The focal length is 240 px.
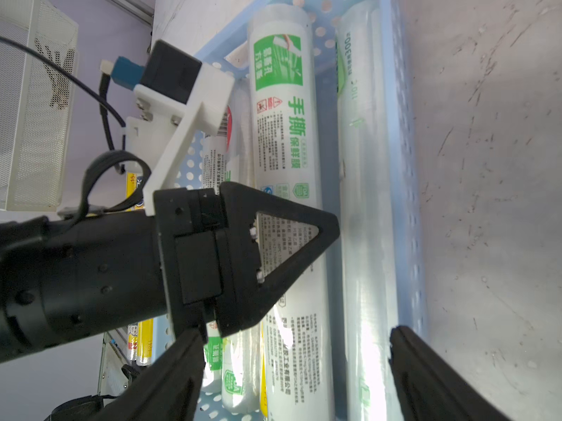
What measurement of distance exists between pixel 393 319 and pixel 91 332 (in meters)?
0.16

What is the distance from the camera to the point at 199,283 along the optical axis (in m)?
0.11

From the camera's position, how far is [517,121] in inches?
5.34

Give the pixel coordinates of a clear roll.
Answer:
(363, 182)

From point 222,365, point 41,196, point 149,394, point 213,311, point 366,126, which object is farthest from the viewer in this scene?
point 41,196

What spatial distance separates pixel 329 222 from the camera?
150 millimetres

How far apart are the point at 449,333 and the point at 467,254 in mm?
51

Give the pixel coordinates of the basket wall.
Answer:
(405, 146)

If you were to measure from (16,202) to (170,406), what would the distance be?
500 millimetres

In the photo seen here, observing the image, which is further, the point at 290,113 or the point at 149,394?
the point at 290,113

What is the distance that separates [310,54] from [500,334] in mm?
214

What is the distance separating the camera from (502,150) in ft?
0.46

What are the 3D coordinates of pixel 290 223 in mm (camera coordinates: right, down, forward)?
(7, 8, 153)

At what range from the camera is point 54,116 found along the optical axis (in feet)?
1.45

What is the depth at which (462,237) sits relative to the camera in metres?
0.15

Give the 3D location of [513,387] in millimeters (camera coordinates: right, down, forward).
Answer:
(136, 97, 132)

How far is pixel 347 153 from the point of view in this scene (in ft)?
0.54

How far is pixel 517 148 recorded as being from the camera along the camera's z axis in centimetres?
13.5

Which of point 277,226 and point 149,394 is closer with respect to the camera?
point 149,394
